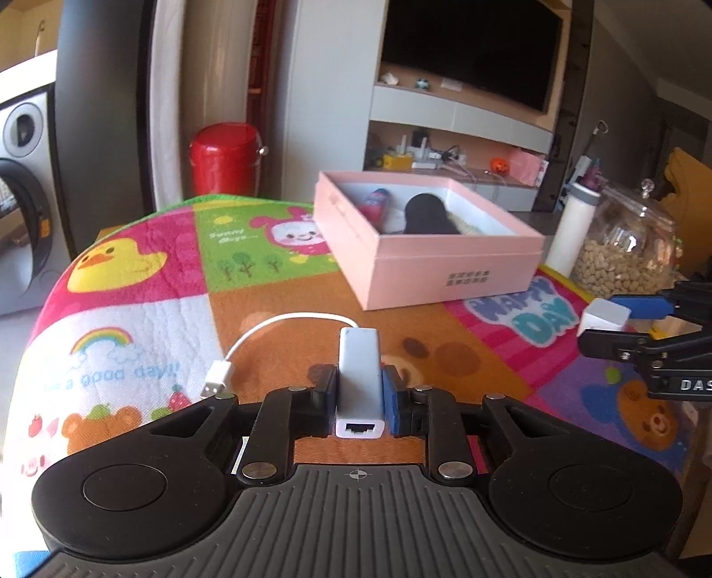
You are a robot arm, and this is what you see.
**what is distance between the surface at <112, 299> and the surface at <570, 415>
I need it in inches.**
15.2 inches

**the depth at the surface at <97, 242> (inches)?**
12.8 inches

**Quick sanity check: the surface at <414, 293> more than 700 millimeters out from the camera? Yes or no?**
no

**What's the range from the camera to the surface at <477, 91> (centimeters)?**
187.2 centimeters

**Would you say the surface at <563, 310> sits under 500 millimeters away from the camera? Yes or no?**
yes

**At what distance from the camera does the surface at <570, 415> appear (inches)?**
7.8 inches

